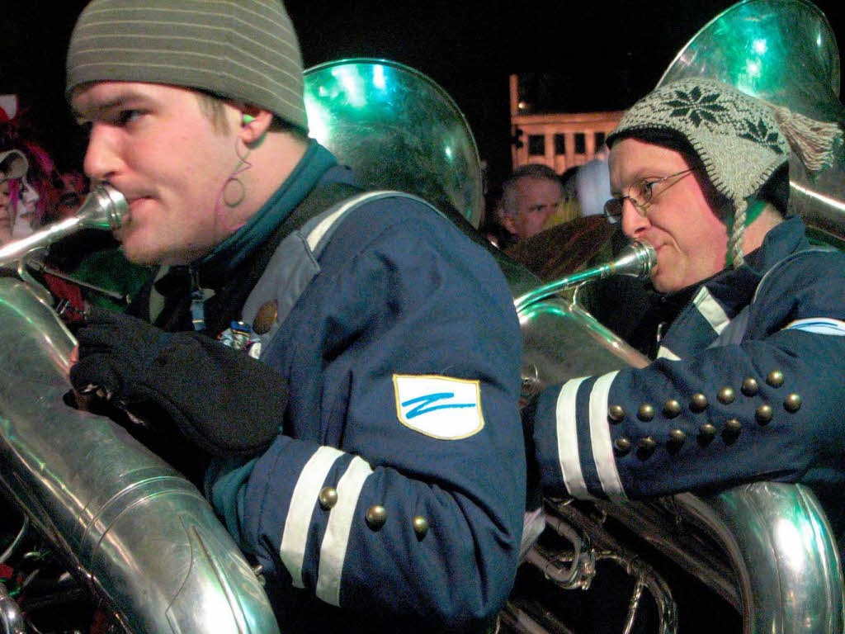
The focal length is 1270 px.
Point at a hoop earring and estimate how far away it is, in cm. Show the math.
Location: (237, 180)
Edges: (229, 208), (247, 147)
Size in the image = √((247 - 229)² + (208 - 147)²) = 64 px
Physical size ≈ 6.2 cm
Depth = focal length · physical size / size in the image = 1270 · 6.2 / 64 = 123.0 cm
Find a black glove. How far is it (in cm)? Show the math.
Location: (181, 383)
Edges: (77, 338), (280, 422)
Size in the image = √((280 - 77)² + (422 - 338)²) = 220 px
Physical size ≈ 19.1 cm
Depth = focal length · physical size / size in the image = 1270 · 19.1 / 220 = 110.3 cm
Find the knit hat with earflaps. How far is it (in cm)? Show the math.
Location: (729, 139)
Edges: (634, 105), (817, 169)
Size in the image = √((817 - 634)² + (169 - 105)²) = 194 px
Physical size ≈ 24.8 cm
Depth = focal length · physical size / size in the image = 1270 · 24.8 / 194 = 162.4 cm
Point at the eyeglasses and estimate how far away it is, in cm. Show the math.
Location: (638, 196)
Edges: (604, 215), (694, 168)
Size in the image = √((694 - 604)² + (215 - 168)²) = 102 px
Physical size ≈ 13.4 cm
Depth = focal length · physical size / size in the image = 1270 · 13.4 / 102 = 166.8 cm
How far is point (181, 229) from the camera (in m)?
1.24
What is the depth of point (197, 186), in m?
1.23
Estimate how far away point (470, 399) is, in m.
1.13
